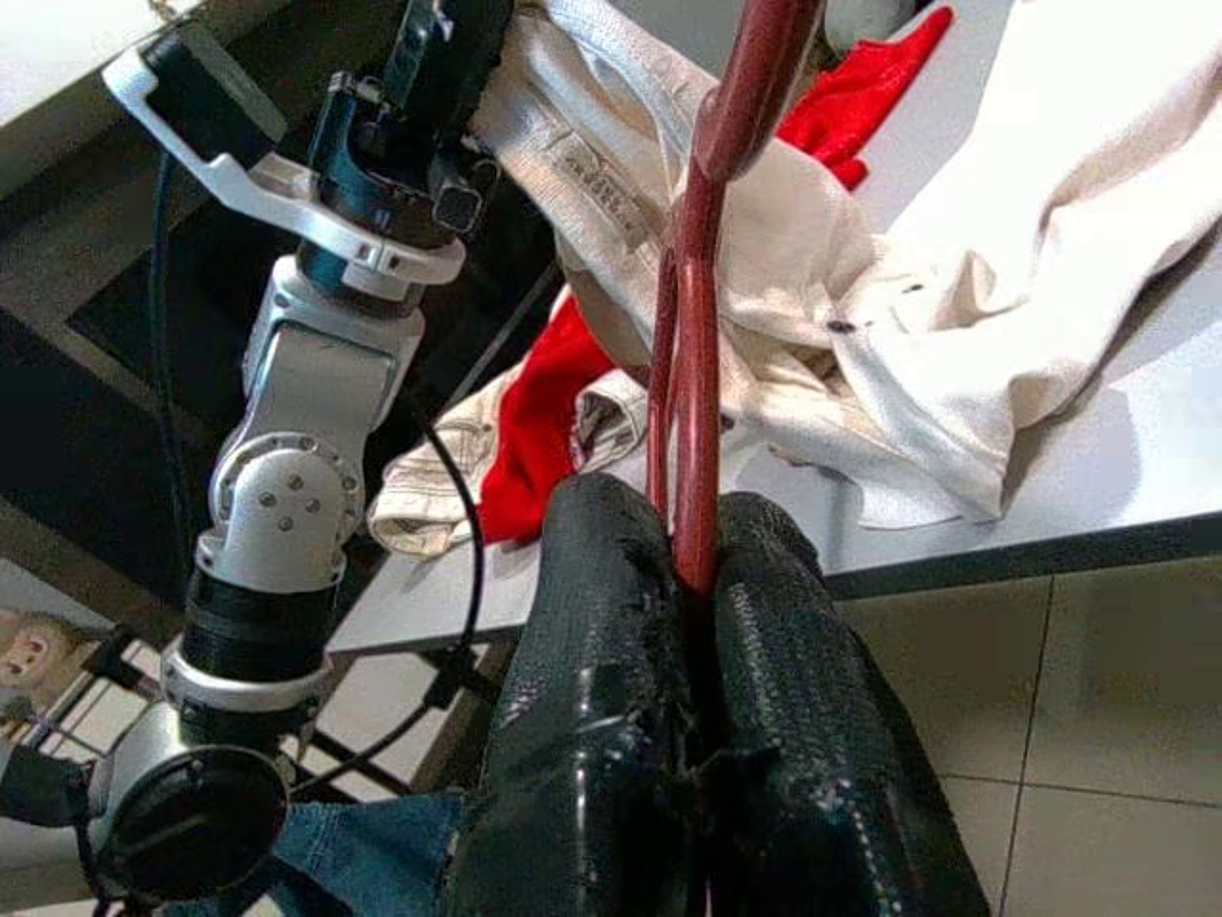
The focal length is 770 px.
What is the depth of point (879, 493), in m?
0.291
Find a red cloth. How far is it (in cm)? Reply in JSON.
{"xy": [829, 125], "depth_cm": 69.3}
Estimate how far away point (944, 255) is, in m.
0.319
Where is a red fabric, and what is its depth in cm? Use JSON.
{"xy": [566, 362], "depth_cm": 56.0}
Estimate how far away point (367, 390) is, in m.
0.292
